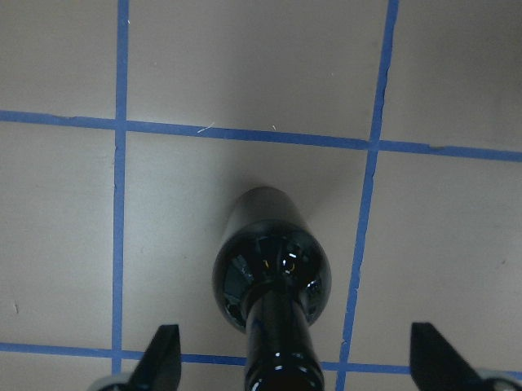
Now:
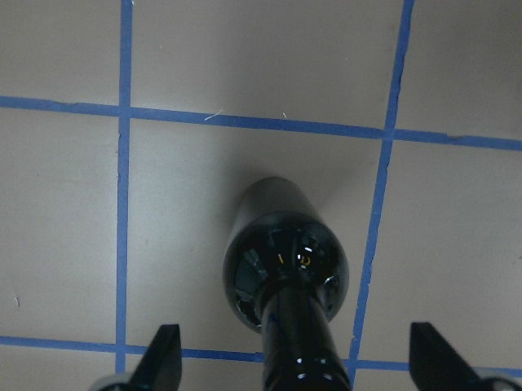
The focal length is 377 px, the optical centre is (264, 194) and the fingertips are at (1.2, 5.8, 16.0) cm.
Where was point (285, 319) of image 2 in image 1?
[267, 319]
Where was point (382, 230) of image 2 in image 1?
[369, 236]
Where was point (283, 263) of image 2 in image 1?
[268, 268]
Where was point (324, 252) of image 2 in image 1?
[307, 258]
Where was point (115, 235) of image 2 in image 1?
[111, 243]
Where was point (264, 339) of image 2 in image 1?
[248, 338]
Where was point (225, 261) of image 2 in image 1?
[215, 268]
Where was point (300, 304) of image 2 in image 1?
[282, 306]
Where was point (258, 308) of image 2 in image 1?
[244, 310]
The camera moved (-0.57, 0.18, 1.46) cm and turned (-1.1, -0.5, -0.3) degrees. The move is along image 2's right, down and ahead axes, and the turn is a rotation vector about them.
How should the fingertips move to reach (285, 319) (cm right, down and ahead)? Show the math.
Match in image 1: (267, 319)
Lens distortion: small
With the camera's turn undone = (267, 319) rotated by (1.1, 0.5, 0.3) degrees = (270, 311)
Shift in x = 270 - 285 = -15 px
Pixels from centre = 270 - 264 = 6 px
Depth = (focal length · move right - pixels from centre · move ahead) / shift = (377 · (-0.57) - 6 · 1.46) / (-15) = (-214.89 - 8.76) / (-15) = -223.65 / (-15) = 14.9 cm
Right of the camera = (x - centre x) · depth / focal length = (285 - 264) · 14.9 / 377 = 0.8 cm
Down from the camera = (y - centre y) · depth / focal length = (319 - 194) · 14.9 / 377 = 4.9 cm
Offset = (right, down, depth) - fingertips = (0.8, 4.9, 14.9) - (1.2, 5.8, 16.0) = (-0.4, -0.9, -1.1) cm
Is that point where the fingertips would close? maybe
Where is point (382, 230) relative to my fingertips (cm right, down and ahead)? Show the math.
Match in image 1: (369, 236)
Lens distortion: small
With the camera's turn undone = (369, 236) rotated by (1.1, 0.5, 0.3) degrees = (372, 229)
Shift in x = 372 - 382 = -10 px
Pixels from centre = 372 - 264 = 108 px
Depth = (focal length · move right - pixels from centre · move ahead) / shift = (377 · (-0.57) - 108 · 1.46) / (-10) = (-214.89 - 157.68) / (-10) = -372.57 / (-10) = 37.3 cm
Right of the camera = (x - centre x) · depth / focal length = (382 - 264) · 37.3 / 377 = 11.7 cm
Down from the camera = (y - centre y) · depth / focal length = (230 - 194) · 37.3 / 377 = 3.6 cm
Offset = (right, down, depth) - fingertips = (11.7, 3.6, 37.3) - (1.2, 5.8, 16.0) = (10.5, -2.2, 21.3) cm
Is that point where the fingertips would close? no
